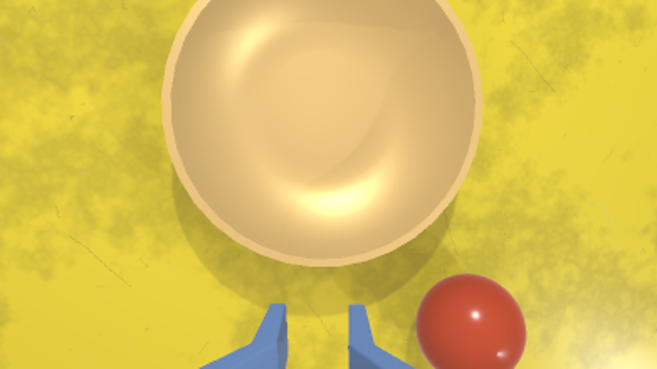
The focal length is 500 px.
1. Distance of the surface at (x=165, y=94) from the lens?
6.5 inches.
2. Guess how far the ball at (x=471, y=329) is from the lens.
7.1 inches.
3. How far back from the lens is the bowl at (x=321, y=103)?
7.7 inches.
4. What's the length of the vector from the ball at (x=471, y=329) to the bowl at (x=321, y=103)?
4.0 inches.
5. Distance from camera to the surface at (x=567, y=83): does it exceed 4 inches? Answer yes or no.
Yes.
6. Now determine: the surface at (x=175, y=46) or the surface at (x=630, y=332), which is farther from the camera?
The surface at (x=630, y=332).
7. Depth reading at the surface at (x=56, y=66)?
7.3 inches.
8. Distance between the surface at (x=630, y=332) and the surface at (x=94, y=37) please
10.6 inches.
